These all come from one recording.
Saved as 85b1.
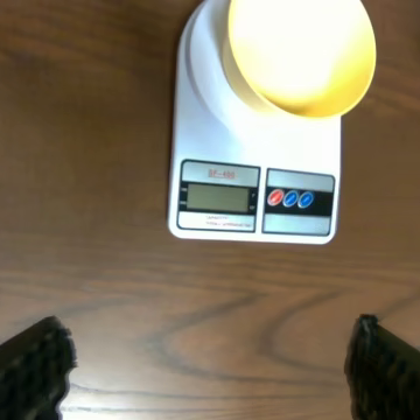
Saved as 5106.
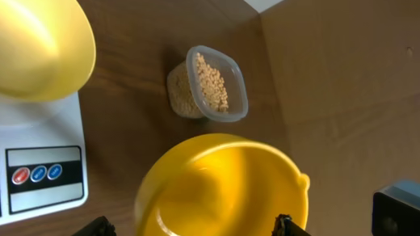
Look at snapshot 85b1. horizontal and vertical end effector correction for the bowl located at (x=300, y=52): right by 7.3 cm, up by 5.2 cm
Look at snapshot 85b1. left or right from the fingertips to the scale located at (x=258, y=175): right
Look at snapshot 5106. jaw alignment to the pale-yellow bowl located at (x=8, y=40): left by 15.9 cm, up by 5.2 cm
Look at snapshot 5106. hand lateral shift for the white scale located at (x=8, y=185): left by 15.7 cm
